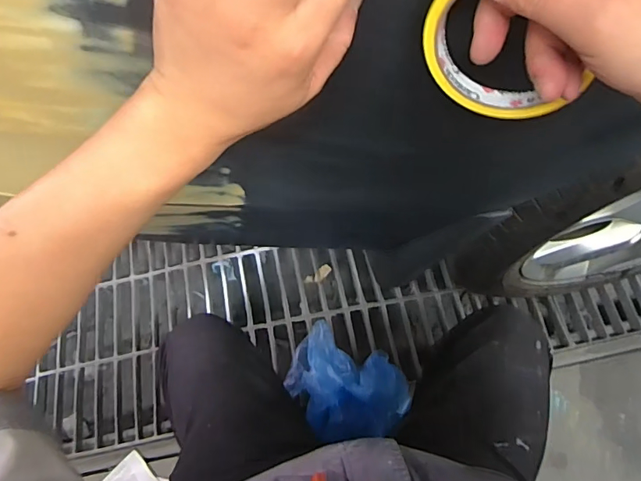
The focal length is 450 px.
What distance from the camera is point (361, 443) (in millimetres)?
459

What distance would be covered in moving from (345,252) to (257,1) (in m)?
0.884

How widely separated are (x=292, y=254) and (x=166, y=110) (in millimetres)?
791

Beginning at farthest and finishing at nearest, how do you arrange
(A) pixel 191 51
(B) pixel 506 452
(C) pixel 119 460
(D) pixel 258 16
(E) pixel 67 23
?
1. (C) pixel 119 460
2. (B) pixel 506 452
3. (E) pixel 67 23
4. (A) pixel 191 51
5. (D) pixel 258 16

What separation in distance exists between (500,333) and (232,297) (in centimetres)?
57.4

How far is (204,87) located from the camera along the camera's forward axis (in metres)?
0.235

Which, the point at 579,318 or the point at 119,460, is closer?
the point at 119,460

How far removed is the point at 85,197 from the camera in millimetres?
252

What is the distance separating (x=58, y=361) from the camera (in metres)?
1.005

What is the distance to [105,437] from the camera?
0.923 m

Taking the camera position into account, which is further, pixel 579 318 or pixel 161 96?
pixel 579 318

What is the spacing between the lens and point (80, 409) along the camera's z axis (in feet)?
3.129

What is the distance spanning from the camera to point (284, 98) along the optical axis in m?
0.243

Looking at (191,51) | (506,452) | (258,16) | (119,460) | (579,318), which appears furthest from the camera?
(579,318)

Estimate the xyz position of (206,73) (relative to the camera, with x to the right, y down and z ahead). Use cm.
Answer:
(-5.8, -8.5, 22.8)

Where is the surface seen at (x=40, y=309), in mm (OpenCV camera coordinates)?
(-167, 41, 268)

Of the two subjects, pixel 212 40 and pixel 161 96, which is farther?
pixel 161 96

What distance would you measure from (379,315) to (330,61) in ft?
2.637

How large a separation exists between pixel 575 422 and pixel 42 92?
41.32 inches

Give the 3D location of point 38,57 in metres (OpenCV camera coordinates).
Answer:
(-0.174, -0.113, 0.275)

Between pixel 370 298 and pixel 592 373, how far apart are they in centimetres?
49.3

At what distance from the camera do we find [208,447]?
62.6cm

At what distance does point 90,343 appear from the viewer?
3.358 ft
